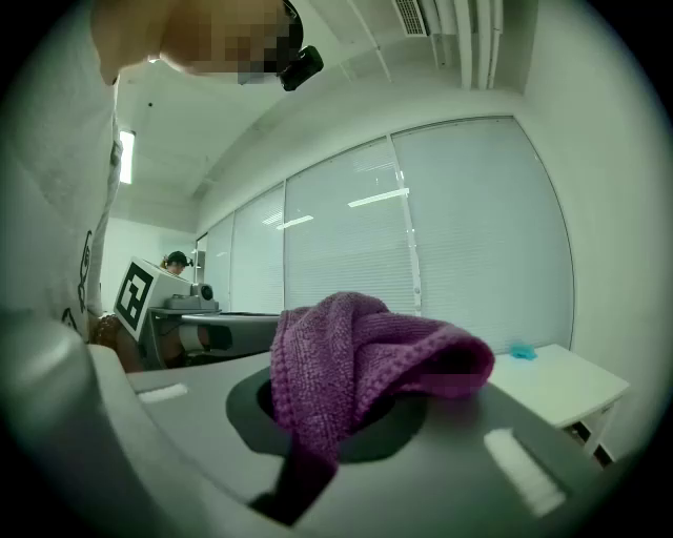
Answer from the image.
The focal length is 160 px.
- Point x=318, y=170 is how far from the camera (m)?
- 1.42 m.
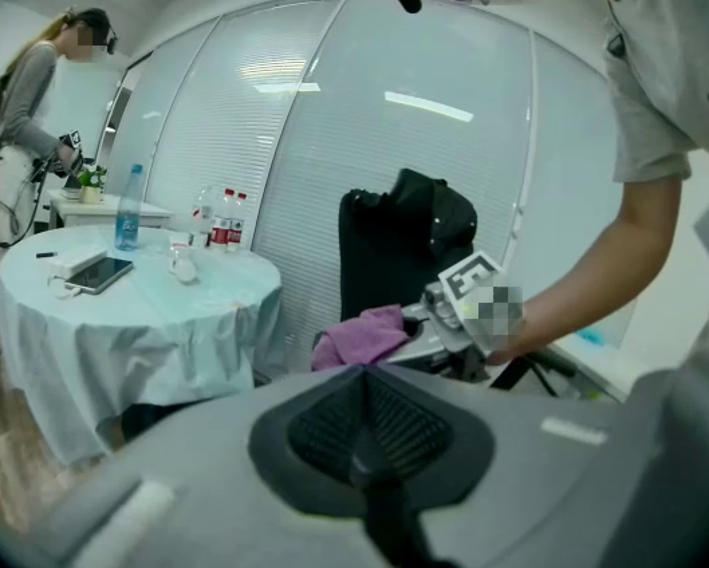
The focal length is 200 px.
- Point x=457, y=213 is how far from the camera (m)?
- 0.58 m.
